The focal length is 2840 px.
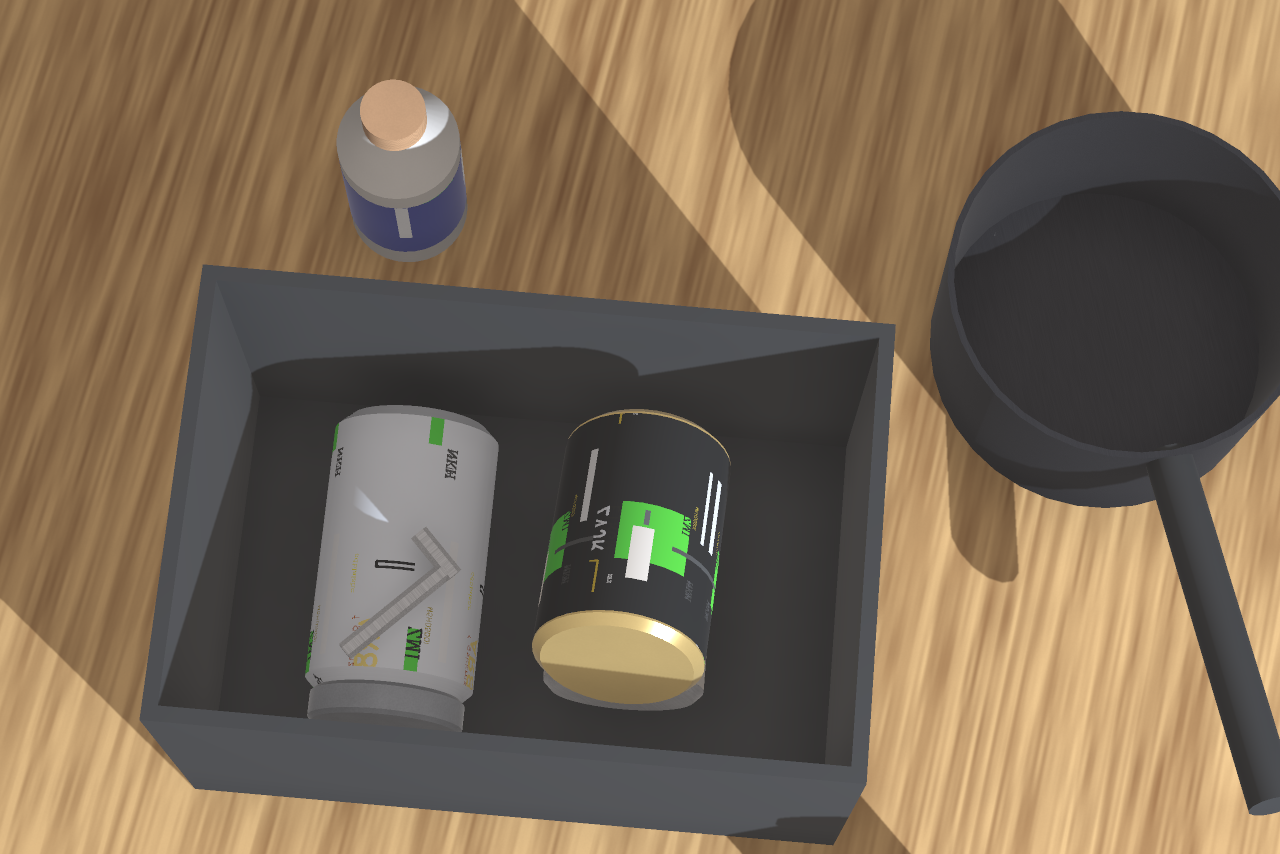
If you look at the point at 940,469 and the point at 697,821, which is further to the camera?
the point at 940,469

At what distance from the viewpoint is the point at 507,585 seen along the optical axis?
1.359 m

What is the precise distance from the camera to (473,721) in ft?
4.394

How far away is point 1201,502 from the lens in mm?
1278

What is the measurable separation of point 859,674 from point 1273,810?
19.9cm

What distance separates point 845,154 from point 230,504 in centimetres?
35.8

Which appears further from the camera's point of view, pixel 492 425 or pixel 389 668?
pixel 492 425

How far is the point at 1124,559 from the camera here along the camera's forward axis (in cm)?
137.0

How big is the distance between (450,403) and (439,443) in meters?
0.070

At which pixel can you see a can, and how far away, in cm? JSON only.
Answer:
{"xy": [633, 557], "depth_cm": 119.2}

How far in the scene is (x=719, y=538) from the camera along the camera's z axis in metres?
1.233

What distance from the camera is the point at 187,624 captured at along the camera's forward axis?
48.33 inches

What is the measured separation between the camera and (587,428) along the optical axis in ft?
4.074

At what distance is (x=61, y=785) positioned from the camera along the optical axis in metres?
1.331

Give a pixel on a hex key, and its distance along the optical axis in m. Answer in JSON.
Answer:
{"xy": [406, 597], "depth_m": 1.272}

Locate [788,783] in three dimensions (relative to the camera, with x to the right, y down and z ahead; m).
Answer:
(0.062, 0.148, 1.180)

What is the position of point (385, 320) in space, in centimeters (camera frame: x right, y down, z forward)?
(-11.3, -4.7, 125.7)

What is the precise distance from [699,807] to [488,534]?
0.545 ft
